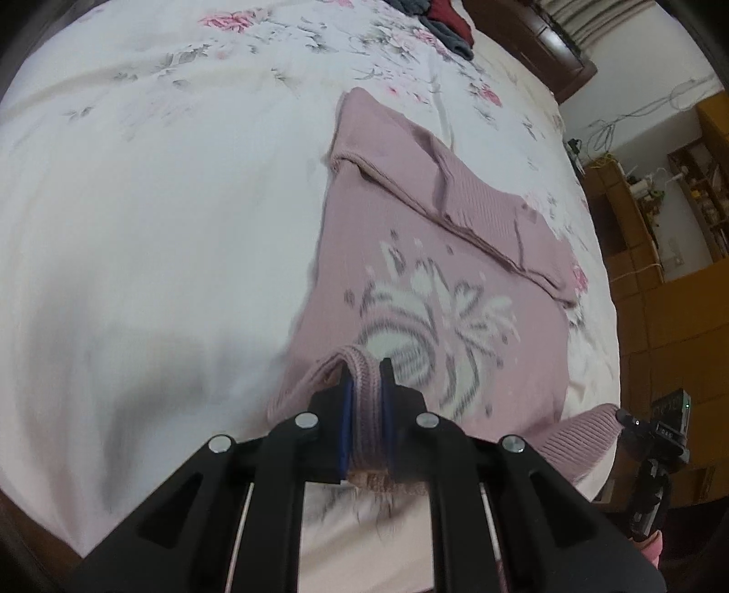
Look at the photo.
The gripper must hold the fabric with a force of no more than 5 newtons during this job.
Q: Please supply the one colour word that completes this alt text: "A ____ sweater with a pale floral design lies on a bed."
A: Pink
Q: I need to know if pixel x=558, y=196 is closer than 1 meter to the camera. Answer yes or no.
A: Yes
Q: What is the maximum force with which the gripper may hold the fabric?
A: The gripper may hold the fabric with a force of at most 5 newtons.
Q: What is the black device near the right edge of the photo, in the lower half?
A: A robotic gripper
Q: Is distance camera to pixel x=307, y=246 smaller than 0.33 meters? Answer yes or no.
A: Yes
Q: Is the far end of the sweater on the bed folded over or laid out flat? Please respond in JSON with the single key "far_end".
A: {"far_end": "folded over"}
Q: Depth estimate for the floral-printed bed sheet at x=159, y=182, please. Tell me briefly.
A: Roughly 0.17 meters from the viewpoint.
